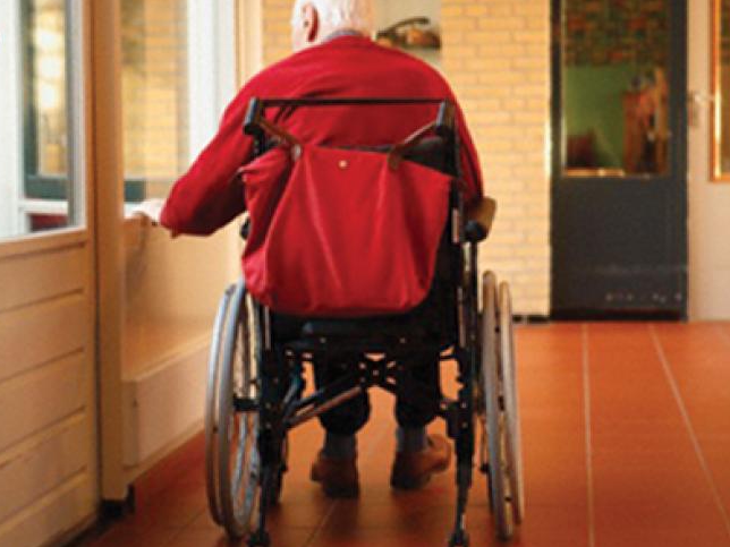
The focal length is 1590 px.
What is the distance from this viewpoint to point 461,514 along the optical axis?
335 cm

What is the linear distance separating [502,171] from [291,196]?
15.4ft

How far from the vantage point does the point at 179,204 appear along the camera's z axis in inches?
134

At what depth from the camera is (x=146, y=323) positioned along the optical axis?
404 centimetres

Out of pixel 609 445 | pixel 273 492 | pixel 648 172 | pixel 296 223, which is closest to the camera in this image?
pixel 296 223

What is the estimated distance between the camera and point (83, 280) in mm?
3572

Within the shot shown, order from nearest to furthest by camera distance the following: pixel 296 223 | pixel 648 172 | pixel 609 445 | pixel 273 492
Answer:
pixel 296 223 < pixel 273 492 < pixel 609 445 < pixel 648 172

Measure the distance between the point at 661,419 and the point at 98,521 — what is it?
2.03m

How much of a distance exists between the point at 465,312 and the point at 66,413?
91 cm

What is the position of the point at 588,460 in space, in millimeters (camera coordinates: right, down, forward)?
(616, 515, 4383)

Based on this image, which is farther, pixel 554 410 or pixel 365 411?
pixel 554 410

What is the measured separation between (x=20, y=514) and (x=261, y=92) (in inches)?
40.4

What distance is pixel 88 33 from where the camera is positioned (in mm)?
3602

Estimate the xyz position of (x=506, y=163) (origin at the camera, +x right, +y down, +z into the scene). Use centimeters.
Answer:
(69, -54, 774)

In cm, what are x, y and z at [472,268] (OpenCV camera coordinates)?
(23, -1, 343)

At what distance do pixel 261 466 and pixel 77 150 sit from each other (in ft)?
2.70

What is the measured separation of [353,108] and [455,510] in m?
1.03

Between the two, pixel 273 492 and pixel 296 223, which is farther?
pixel 273 492

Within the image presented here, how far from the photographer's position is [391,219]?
10.2 ft

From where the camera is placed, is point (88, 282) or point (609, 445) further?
point (609, 445)

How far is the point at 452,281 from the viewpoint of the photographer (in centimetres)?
333

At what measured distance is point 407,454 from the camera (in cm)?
400

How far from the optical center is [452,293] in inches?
131
